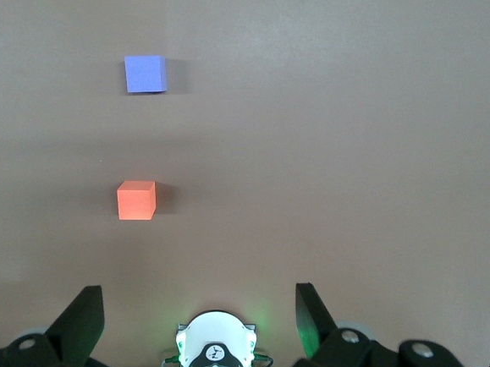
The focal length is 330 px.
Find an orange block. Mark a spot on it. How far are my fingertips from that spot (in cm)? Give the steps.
Where the fingertips would meet: at (199, 289), depth ≈ 16.4 cm
Orange block: at (135, 199), depth ≈ 62.4 cm
Ahead = object depth - fingertip depth = 62.4 - 16.4 = 46.0 cm
Right of the fingertips ≈ -15.2 cm
Down from the fingertips ≈ -0.3 cm
Total distance = √(ahead² + right² + down²) = √(46.0² + (-15.2)² + (-0.3)²) = 48.4 cm
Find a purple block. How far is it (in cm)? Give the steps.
Position in the image: (145, 74)
Opposite edges: (145, 55), (146, 93)
Size in the image = √((146 - 145)² + (93 - 55)²) = 38 px
Actual size ≈ 6.3 cm
Distance from the camera = focal length × actual size / size in the image = 330 × 6.3 / 38 = 54.7 cm
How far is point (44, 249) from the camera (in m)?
0.713
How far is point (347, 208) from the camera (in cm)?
68.5
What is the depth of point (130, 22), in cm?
58.8
